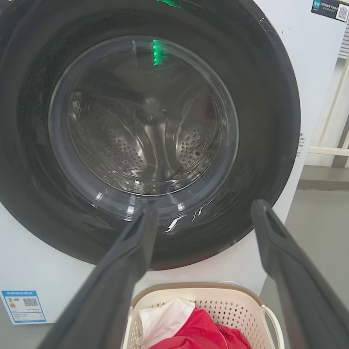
The depth at pixel (8,265) is 485 mm.
The steel drum at (122,155) appears at a camera distance of 445 mm.
The vector from pixel (265,101) to pixel (8,265) has a length of 556 mm.
Relative to the camera, pixel (286,43) sits at a depth of 341 mm.
Between pixel (336,103) and pixel (159,87), the one that comes first in depth is pixel (159,87).
